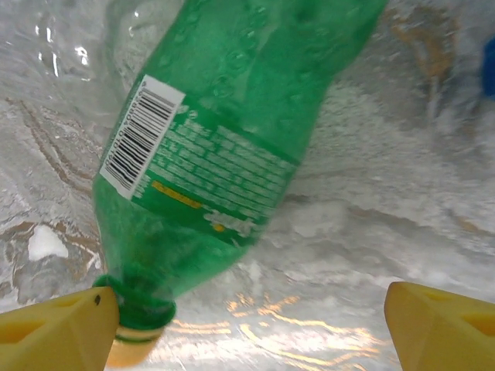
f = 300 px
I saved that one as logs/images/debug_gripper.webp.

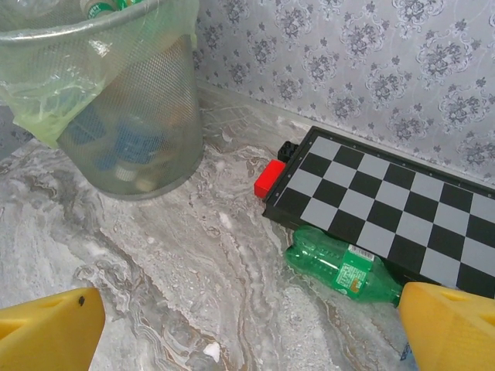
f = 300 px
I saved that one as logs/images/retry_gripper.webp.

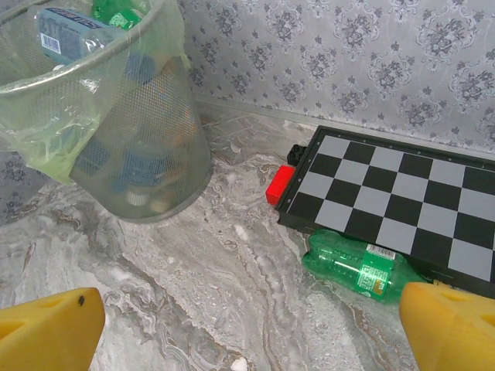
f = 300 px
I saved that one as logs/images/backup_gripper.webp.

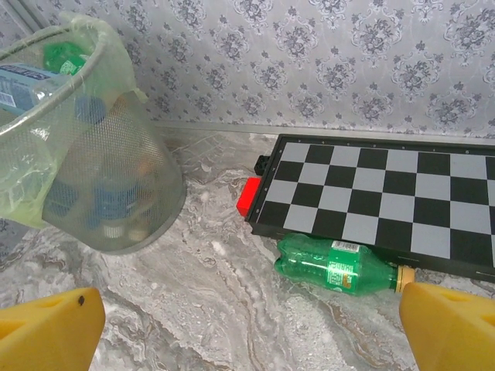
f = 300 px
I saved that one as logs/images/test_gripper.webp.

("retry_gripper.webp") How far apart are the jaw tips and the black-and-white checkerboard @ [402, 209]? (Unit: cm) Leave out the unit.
38.6

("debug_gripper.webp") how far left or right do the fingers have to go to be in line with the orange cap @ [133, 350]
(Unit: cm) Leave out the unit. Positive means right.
-4.1

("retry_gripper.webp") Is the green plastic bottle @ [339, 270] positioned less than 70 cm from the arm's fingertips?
yes

